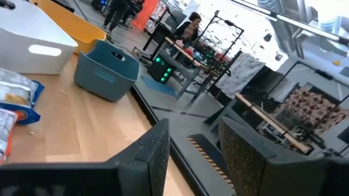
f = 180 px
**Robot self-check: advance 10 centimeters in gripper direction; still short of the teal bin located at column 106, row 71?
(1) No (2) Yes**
2

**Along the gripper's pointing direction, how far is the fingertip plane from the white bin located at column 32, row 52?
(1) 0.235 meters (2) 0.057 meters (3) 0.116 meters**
1

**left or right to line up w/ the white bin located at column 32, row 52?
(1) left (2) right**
1

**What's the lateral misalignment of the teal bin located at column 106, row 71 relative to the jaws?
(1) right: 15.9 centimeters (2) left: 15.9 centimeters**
2

